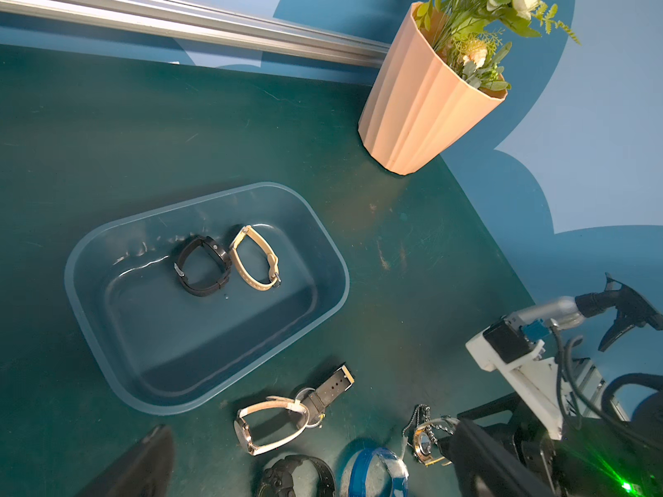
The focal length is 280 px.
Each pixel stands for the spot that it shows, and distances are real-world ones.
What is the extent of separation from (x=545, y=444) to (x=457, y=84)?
40.5cm

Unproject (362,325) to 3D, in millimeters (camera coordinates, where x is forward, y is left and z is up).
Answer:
(374, -40, -99)

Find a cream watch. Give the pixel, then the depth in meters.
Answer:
[256, 259], 0.335 meters

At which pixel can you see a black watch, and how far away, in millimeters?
(202, 270), 296 millimeters

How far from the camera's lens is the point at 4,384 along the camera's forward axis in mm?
192

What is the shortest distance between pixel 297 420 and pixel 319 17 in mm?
557

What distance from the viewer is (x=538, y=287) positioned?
2.006ft

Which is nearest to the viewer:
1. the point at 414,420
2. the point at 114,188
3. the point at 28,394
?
the point at 28,394

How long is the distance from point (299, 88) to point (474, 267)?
45.1 centimetres

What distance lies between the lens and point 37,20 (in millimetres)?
308

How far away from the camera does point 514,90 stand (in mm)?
578

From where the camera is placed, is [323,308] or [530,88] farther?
[530,88]

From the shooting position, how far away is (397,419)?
1.118 feet

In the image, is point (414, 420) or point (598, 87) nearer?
point (414, 420)

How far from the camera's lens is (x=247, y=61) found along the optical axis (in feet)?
1.533

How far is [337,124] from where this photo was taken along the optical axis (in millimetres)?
525

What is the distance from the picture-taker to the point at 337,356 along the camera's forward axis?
338 millimetres

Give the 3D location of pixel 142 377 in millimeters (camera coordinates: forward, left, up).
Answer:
(233, 170, -109)

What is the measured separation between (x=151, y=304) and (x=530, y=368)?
1.143ft
